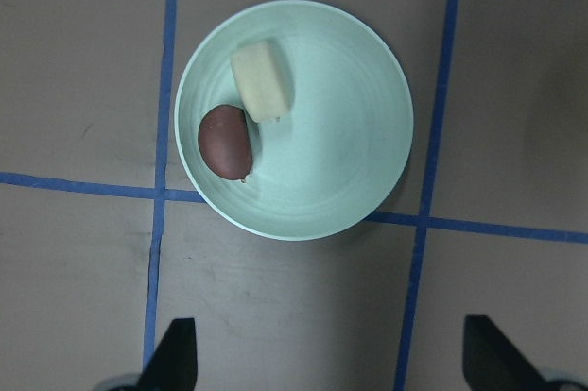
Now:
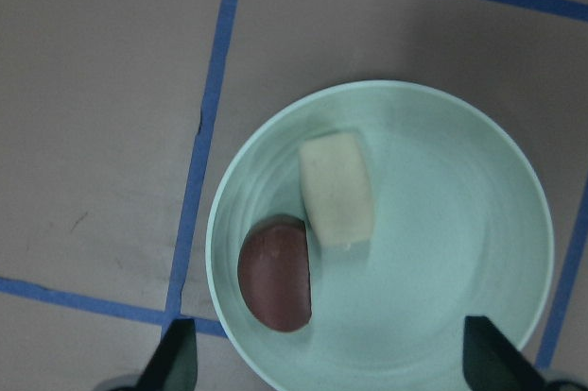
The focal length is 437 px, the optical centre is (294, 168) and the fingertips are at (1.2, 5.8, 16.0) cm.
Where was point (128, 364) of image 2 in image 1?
[133, 230]
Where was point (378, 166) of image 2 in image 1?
[291, 64]
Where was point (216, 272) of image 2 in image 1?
[184, 147]
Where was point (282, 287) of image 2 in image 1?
[227, 145]
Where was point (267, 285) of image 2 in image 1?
[217, 147]
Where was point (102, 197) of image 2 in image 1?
[101, 111]
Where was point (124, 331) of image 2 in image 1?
[128, 206]
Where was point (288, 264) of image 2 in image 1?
[231, 131]
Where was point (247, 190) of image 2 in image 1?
[200, 92]
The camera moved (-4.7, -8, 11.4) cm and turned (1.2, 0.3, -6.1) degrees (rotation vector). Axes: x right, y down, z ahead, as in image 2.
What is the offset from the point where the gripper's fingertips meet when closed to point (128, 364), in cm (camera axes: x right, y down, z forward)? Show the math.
In image 1: (133, 230)
Lens distortion: small
Corrected for the turn = (133, 230) rotated by (-1.2, -0.3, 6.1) degrees = (124, 222)
Parallax in y = 222 - 364 = -142 px
Pixels from centre = 222 - 168 = 54 px
Depth = (focal length × move down - pixels from centre × move ahead) / parallax = (437 × (-8) - 54 × 11.4) / (-142) = (-3496 - 615.6) / (-142) = -4111.6 / (-142) = 29.0 cm
Right of the camera = (x - centre x) × depth / focal length = (128 - 294) × 29.0 / 437 = -11.0 cm
Down from the camera = (y - centre y) × depth / focal length = (364 - 168) × 29.0 / 437 = 13.0 cm
From the fingertips = (right, down, depth) - fingertips = (-11.0, 13.0, 29.0) - (1.2, 5.8, 16.0) = (-12.2, 7.2, 13.0) cm
Is that point where the fingertips would close? no
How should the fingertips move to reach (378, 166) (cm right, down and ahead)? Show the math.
In image 1: (291, 64)
Lens distortion: small
Corrected for the turn = (291, 64) rotated by (-1.2, -0.3, 6.1) degrees = (299, 74)
Parallax in y = 74 - 166 = -92 px
Pixels from centre = 74 - 168 = -94 px
Depth = (focal length × move down - pixels from centre × move ahead) / parallax = (437 × (-8) - (-94) × 11.4) / (-92) = (-3496 - (-1071.6)) / (-92) = -2424.4 / (-92) = 26.4 cm
Right of the camera = (x - centre x) × depth / focal length = (378 - 294) × 26.4 / 437 = 5.1 cm
Down from the camera = (y - centre y) × depth / focal length = (166 - 168) × 26.4 / 437 = -0.1 cm
From the fingertips = (right, down, depth) - fingertips = (5.1, -0.1, 26.4) - (1.2, 5.8, 16.0) = (3.9, -5.9, 10.4) cm
Is that point where the fingertips would close? no
